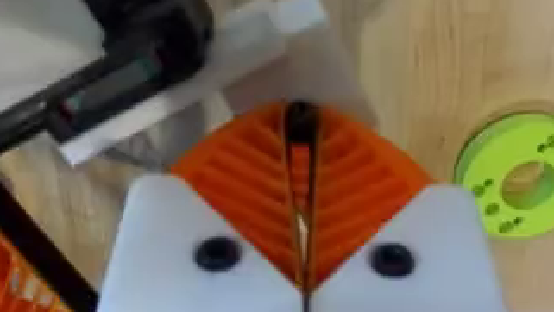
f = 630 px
Q: distance between the spot at [463, 52] and the spot at [138, 287]?
1: 303 millimetres
2: 1635 millimetres
3: 932 millimetres
4: 531 millimetres
1
Say the depth of the spot at [138, 287].
1: 53 millimetres
2: 84 millimetres
3: 135 millimetres
3
What distance is the spot at [546, 247] from the camera at?
1: 229 millimetres
2: 465 millimetres
2
Report the depth value at the spot at [62, 61].
1: 312 millimetres
2: 157 millimetres
2
